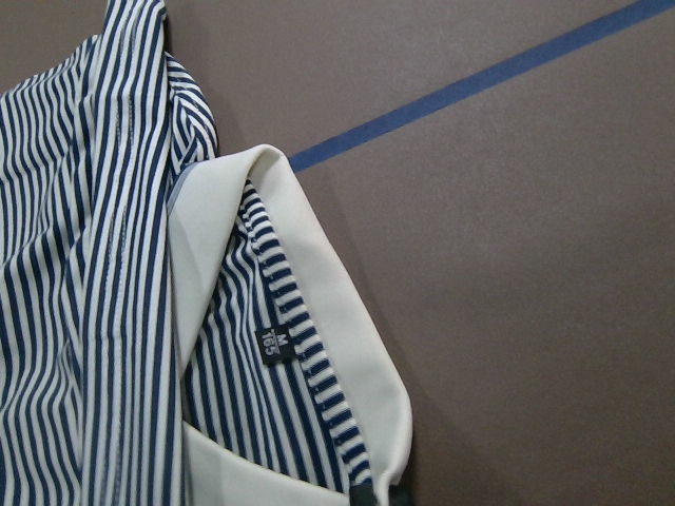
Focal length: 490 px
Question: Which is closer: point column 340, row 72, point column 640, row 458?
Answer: Point column 640, row 458, I think.

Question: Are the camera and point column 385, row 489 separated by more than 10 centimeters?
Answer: yes

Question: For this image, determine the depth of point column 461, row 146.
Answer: That's 21.0 centimeters.

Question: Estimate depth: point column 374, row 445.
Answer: It's roughly 17.1 centimeters from the lens.

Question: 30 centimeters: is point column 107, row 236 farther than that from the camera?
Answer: no

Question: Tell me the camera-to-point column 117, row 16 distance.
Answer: Around 28.1 centimeters.

